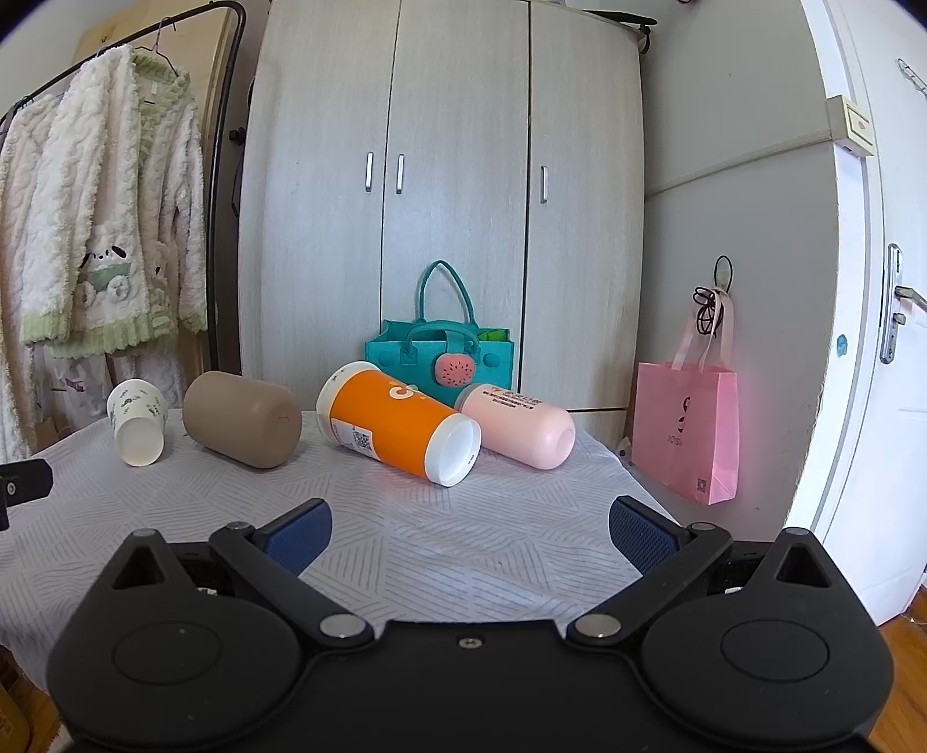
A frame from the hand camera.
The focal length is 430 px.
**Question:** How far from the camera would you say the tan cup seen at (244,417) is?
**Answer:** 32.8 cm.

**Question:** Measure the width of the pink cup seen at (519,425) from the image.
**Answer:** 5.8 cm.

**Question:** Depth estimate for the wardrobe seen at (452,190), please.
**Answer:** 94.4 cm.

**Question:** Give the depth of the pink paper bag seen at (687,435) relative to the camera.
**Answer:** 81.3 cm.

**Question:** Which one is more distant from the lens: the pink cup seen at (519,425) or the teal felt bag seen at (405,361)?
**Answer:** The teal felt bag.

